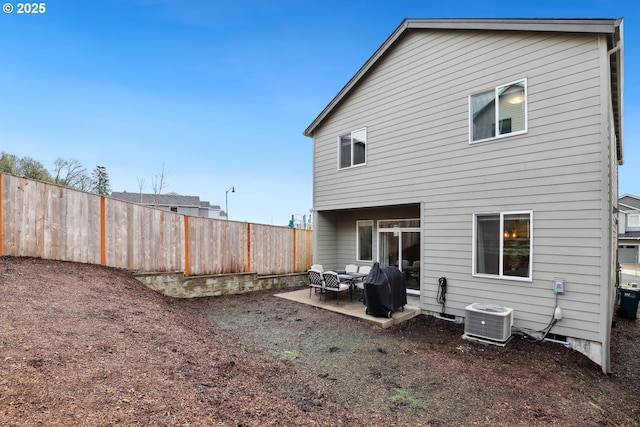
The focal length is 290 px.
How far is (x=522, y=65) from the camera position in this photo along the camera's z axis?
587 centimetres

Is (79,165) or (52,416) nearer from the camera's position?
(52,416)

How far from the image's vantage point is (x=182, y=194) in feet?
128

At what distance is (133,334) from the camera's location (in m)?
3.96

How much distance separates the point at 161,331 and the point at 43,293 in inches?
77.8

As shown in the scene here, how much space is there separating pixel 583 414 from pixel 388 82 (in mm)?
7729

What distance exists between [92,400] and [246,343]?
3108 millimetres

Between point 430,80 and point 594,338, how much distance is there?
20.3 ft

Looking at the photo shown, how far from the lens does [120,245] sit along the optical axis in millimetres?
7523

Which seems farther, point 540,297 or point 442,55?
point 442,55

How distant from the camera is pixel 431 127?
23.4 feet

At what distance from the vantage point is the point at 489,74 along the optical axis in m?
6.30

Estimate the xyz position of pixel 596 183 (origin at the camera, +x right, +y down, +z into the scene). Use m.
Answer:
(4.73, -0.51, 4.97)

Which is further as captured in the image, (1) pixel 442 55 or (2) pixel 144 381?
(1) pixel 442 55

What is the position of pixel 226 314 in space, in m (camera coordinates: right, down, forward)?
(-2.31, 2.50, 7.19)

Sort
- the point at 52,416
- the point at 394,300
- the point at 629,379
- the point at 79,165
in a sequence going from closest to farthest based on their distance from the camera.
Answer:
1. the point at 52,416
2. the point at 629,379
3. the point at 394,300
4. the point at 79,165

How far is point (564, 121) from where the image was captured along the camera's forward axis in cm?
533

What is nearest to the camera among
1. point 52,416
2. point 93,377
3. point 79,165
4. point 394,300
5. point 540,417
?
point 52,416

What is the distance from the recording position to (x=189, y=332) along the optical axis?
4867mm

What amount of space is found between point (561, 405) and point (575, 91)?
201 inches

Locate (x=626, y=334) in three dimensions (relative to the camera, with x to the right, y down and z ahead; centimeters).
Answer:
(704, 278, 668)

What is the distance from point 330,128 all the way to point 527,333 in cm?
756

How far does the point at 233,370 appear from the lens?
3.75 meters
